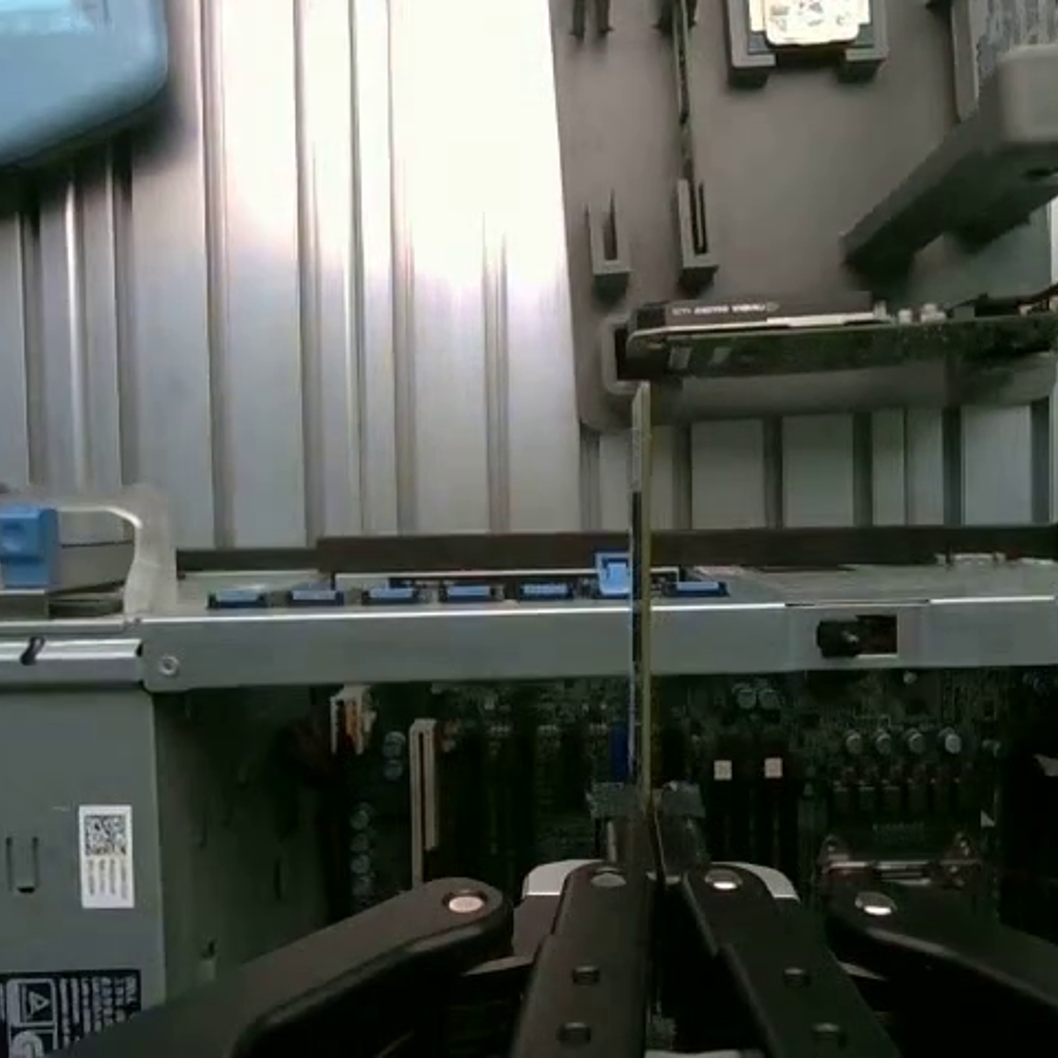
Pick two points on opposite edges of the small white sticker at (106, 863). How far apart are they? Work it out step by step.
Actual size ≈ 2.5 cm
Edge pixels: (105, 807), (108, 906)
Apparent size = sqrt((108 - 105)^2 + (906 - 807)^2) = 99 px
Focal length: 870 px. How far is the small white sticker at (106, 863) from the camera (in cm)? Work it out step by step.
Distance from the camera = focal length * actual size / apparent size = 870 * 2.5 / 99 = 22.0 cm
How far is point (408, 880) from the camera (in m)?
0.359
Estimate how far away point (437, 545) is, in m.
0.359
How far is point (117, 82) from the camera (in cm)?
33.2
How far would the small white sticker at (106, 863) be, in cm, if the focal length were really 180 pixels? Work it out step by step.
Distance from the camera = focal length * actual size / apparent size = 180 * 2.5 / 99 = 4.5 cm
